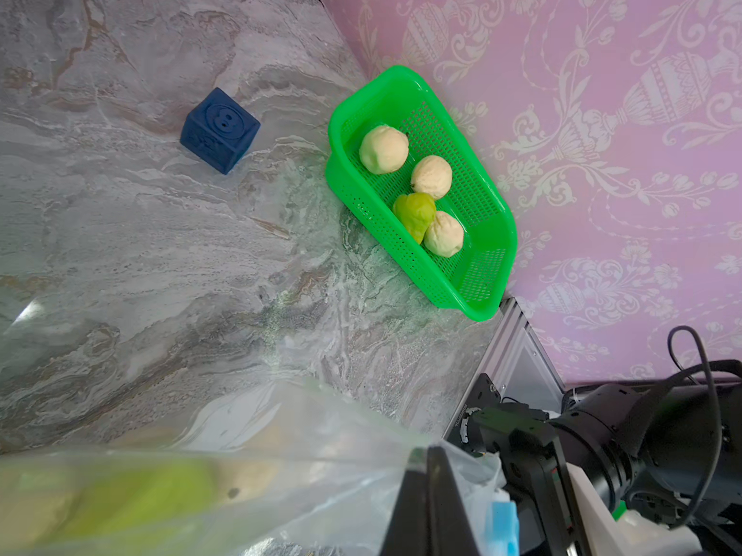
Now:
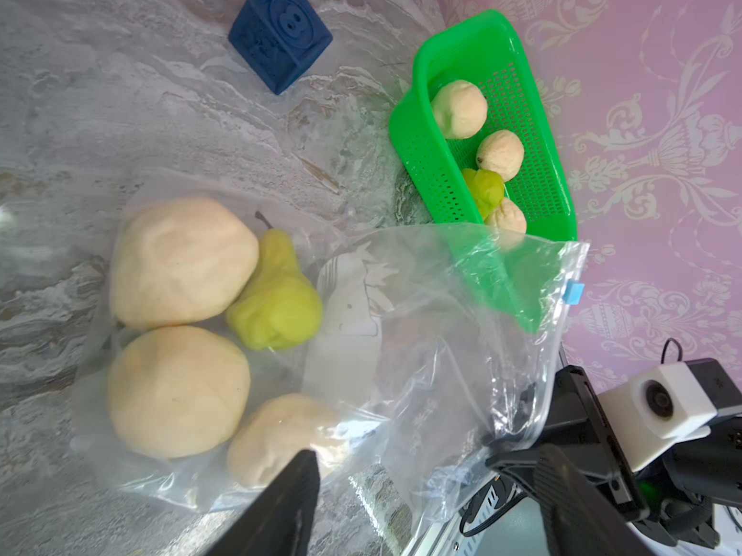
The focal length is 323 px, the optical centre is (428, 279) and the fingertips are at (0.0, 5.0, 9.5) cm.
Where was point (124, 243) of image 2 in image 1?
[122, 310]
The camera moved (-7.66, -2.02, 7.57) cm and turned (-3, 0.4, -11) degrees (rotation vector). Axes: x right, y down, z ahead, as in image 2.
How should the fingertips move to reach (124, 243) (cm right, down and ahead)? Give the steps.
In image 1: (122, 310)
Lens distortion: small, but non-square pixels can throw off triangulation
Estimated depth ≈ 18.7 cm
Right of the camera = (x - centre x) × depth / focal length = (124 - 428) × 18.7 / 323 = -17.6 cm
Down from the camera = (y - centre y) × depth / focal length = (243 - 279) × 18.7 / 323 = -2.1 cm
From the fingertips = (right, down, depth) - fingertips = (-17.6, -2.1, 18.7) - (0.0, 5.0, 9.5) = (-17.6, -7.1, 9.2) cm
Between the fingers? no
